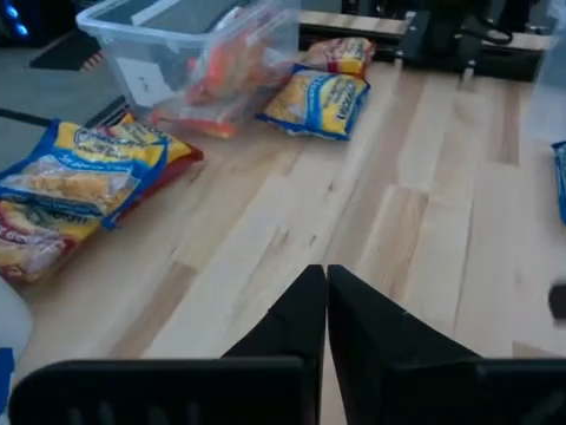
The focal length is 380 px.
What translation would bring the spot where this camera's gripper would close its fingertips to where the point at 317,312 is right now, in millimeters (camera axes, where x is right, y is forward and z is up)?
(-5, -35, 1)

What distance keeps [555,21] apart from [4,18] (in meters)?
4.176

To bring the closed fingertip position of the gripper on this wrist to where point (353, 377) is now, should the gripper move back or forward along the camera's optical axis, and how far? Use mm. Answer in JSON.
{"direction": "back", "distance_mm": 32}

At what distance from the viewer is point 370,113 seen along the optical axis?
548 mm

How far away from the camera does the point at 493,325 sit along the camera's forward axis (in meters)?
0.311

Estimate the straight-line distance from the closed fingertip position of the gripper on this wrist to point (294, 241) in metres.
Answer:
0.278

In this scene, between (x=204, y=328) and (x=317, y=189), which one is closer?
(x=204, y=328)

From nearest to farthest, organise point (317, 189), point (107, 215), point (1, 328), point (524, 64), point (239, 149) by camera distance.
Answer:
point (1, 328)
point (107, 215)
point (317, 189)
point (239, 149)
point (524, 64)

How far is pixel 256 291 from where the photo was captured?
348 mm

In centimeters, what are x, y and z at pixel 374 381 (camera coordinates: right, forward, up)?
(1.5, 6.4, -2.9)

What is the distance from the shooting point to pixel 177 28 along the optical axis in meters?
0.556

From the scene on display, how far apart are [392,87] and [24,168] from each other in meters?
0.506

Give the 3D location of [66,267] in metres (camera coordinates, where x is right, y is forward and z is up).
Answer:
(-0.213, 0.377, -0.054)

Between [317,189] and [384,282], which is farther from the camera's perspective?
[317,189]

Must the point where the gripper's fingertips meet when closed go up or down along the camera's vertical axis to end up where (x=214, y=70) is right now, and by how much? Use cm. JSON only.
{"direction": "up", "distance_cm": 17.5}

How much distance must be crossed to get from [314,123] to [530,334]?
1.074 ft

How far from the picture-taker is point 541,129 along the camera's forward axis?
493 millimetres

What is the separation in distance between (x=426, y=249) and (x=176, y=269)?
0.244m

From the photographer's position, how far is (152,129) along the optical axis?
47.2 centimetres

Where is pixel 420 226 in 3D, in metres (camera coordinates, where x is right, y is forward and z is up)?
(0.142, 0.393, -0.014)

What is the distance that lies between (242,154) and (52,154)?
0.212 m

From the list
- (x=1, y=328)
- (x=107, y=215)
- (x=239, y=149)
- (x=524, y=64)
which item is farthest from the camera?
(x=524, y=64)

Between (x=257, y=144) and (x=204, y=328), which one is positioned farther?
(x=257, y=144)

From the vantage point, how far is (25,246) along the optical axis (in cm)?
34.3

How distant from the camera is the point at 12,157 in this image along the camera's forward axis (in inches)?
87.20

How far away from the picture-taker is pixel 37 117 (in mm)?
2512

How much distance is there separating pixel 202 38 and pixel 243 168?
153 millimetres
